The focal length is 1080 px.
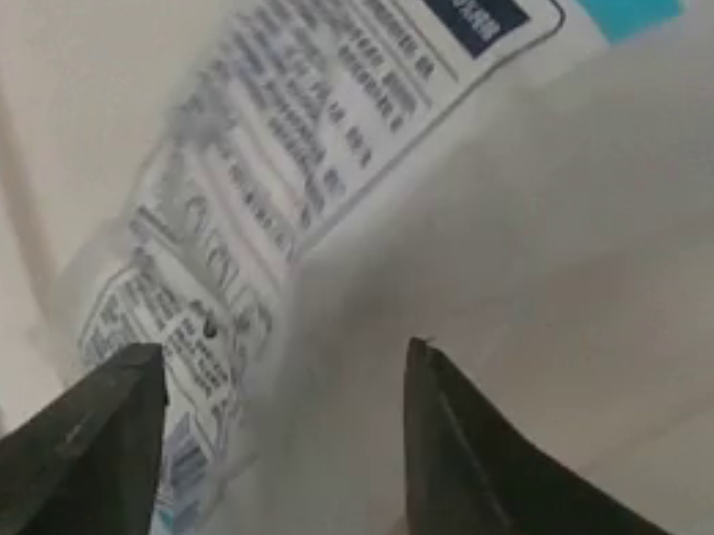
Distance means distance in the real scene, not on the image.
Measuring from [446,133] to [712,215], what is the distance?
0.06 m

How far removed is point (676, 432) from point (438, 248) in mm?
46

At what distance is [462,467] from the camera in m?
0.10

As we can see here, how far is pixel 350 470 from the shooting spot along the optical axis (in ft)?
0.56

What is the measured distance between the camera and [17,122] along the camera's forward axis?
0.25 m

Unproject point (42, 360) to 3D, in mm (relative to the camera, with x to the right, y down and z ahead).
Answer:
(-65, 19, 219)

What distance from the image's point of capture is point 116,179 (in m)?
0.24

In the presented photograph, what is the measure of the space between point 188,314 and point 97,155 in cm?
7.7

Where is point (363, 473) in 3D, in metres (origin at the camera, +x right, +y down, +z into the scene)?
(0.001, 0.033, 0.171)

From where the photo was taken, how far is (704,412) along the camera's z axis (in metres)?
0.17

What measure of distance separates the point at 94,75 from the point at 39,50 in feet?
0.06

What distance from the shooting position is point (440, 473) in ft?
0.35

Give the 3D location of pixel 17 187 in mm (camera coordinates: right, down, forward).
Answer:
(-77, -18, 242)

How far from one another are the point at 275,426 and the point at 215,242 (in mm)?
33

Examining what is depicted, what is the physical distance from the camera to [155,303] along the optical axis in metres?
0.18

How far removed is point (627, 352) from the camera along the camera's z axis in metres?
0.18

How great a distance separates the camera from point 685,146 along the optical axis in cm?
17.4

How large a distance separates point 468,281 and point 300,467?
0.04 meters
